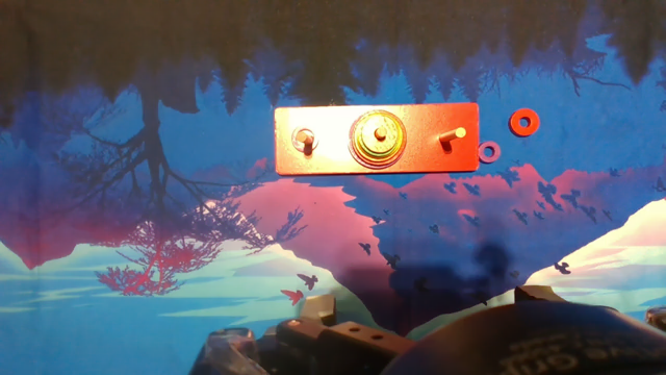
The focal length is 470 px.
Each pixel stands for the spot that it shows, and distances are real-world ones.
Question: If I drew a straight line from the spot at (x=570, y=176) to the spot at (x=650, y=236), how long would it be?
Answer: 9.0 centimeters

Question: How far is the spot at (x=315, y=195) to the spot at (x=584, y=92)?
Answer: 25.6 centimeters

Question: Estimate depth: the spot at (x=584, y=92).
Answer: 42.1 centimeters

Question: How far away does the spot at (x=315, y=195) sit from the point where this was shot?
Answer: 42.4 centimeters

